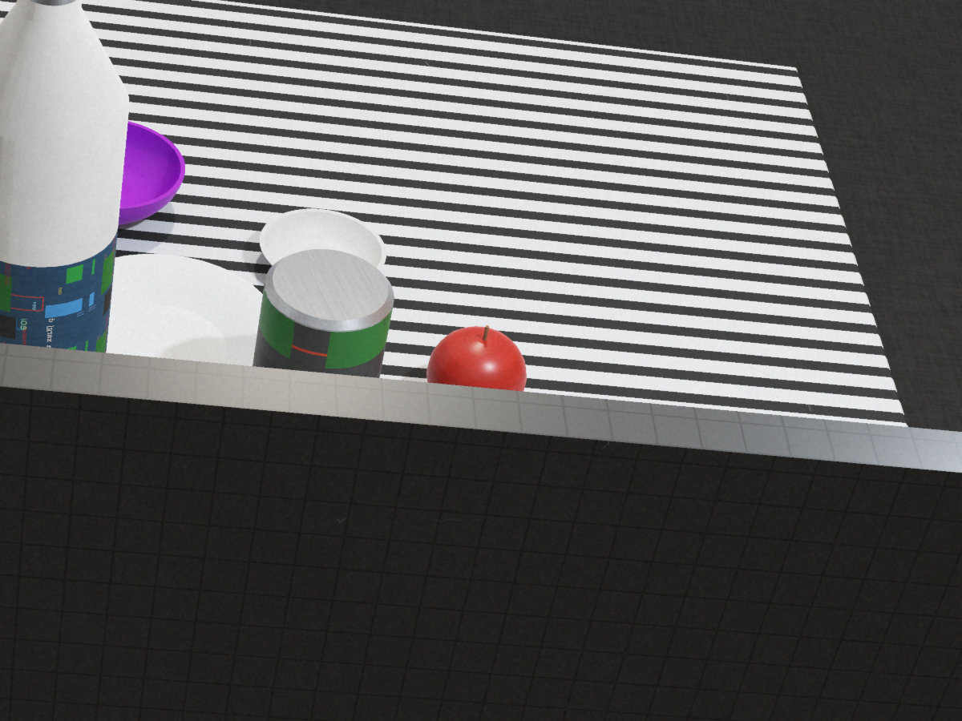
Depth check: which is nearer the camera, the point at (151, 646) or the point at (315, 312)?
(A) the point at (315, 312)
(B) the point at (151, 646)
(B)
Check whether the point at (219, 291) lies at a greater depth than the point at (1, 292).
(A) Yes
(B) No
(A)
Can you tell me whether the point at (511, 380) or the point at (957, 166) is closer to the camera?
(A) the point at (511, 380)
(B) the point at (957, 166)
(A)
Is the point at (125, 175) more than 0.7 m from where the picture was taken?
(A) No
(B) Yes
(B)
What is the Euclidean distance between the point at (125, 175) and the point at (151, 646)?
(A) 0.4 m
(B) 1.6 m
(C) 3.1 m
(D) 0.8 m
(D)
